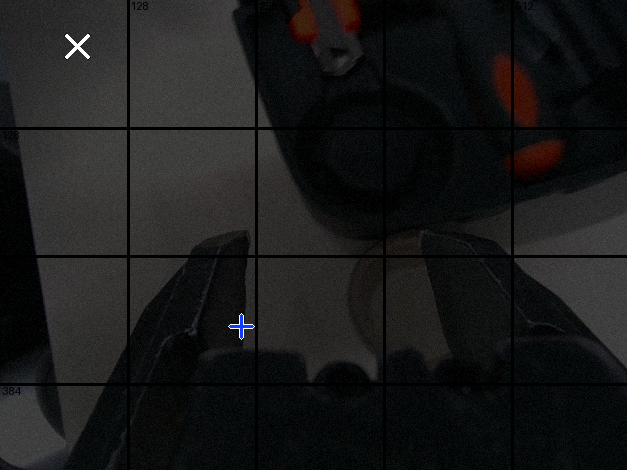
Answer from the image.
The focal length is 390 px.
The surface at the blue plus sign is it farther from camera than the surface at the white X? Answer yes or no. No.
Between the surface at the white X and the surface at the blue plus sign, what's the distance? Roughly 6.1 inches.
